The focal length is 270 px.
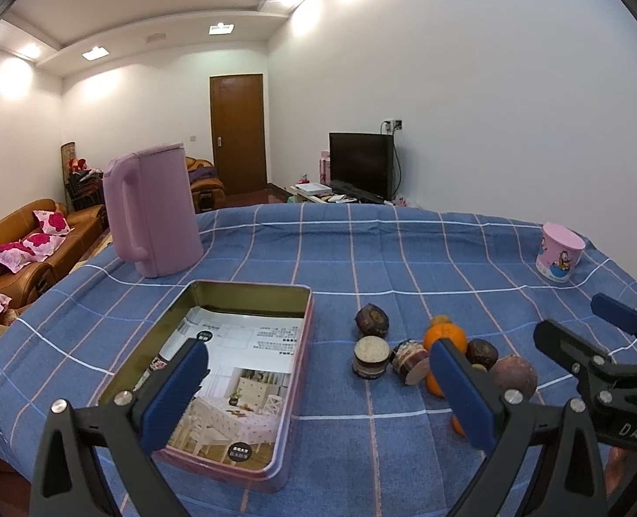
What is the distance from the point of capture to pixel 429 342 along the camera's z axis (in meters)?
0.230

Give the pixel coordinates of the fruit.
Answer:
(445, 332)

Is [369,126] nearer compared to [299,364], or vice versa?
[299,364]

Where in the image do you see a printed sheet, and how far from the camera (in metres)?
[233,381], 0.220 metres

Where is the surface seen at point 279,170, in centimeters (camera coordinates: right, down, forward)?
(-60.7, -137.6, 397.9)

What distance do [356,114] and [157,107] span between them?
10.408ft

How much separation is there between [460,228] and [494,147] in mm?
948

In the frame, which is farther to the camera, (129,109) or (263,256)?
(129,109)

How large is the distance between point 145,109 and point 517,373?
461.1 cm

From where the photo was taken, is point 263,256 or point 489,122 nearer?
point 263,256

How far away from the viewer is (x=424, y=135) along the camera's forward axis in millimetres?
1423

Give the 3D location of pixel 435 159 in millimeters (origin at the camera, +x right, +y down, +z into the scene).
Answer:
(693, -587, 1398)

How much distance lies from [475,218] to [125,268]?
0.688 m

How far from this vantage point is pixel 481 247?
0.445 metres

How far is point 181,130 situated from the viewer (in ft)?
11.136

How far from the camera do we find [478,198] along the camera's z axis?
3.922 feet

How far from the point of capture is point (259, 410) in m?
0.194

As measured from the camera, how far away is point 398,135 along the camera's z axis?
1619mm

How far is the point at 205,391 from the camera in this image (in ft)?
0.676

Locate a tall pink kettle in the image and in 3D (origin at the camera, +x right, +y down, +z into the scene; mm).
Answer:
[152,214], at (-260, -71, 359)
